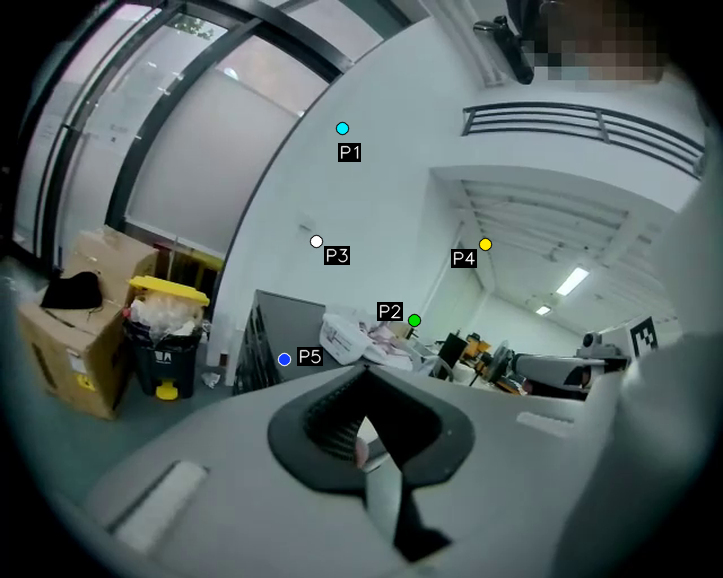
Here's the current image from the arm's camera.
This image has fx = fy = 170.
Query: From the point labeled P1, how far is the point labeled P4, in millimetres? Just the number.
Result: 3138
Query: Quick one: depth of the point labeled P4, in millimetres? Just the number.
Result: 2817
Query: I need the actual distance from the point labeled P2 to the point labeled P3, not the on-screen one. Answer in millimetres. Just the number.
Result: 1803
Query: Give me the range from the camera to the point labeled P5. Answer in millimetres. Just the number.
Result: 370
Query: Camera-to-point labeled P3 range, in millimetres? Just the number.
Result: 1131
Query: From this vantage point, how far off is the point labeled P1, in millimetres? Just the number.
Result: 897
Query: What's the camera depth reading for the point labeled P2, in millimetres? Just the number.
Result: 2361
